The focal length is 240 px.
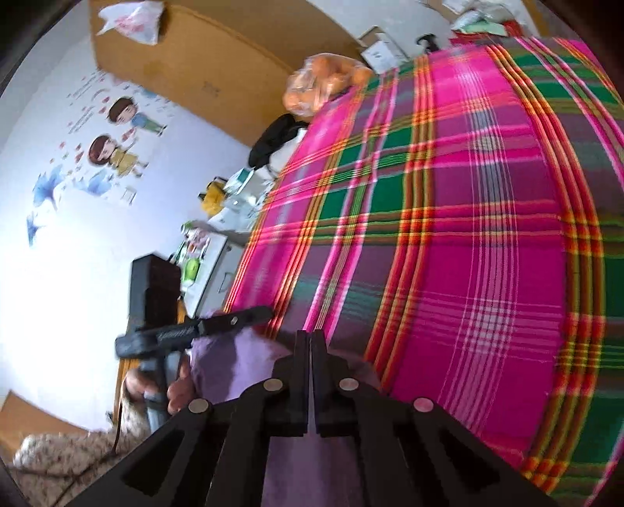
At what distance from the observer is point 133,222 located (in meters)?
1.142

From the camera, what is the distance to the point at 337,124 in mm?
334

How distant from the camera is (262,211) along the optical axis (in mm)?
402

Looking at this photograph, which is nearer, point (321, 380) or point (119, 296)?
point (321, 380)

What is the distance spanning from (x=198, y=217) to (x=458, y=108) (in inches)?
59.16

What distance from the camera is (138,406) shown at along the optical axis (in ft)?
0.652

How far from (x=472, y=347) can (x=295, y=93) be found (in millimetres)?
800

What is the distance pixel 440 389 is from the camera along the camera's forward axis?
0.105m

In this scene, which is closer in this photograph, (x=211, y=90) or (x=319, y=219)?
(x=319, y=219)

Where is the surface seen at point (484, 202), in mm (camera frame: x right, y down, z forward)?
(115, -47, 121)

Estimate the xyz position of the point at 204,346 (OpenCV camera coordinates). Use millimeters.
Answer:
(-127, 88, 261)

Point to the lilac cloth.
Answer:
[233, 367]

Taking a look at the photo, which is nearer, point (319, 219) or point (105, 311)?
point (319, 219)

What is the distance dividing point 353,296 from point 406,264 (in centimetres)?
4.8

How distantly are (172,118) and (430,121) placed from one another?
159.3cm

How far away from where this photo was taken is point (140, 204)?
1142mm

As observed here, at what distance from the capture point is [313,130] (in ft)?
1.311

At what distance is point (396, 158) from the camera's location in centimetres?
20.0
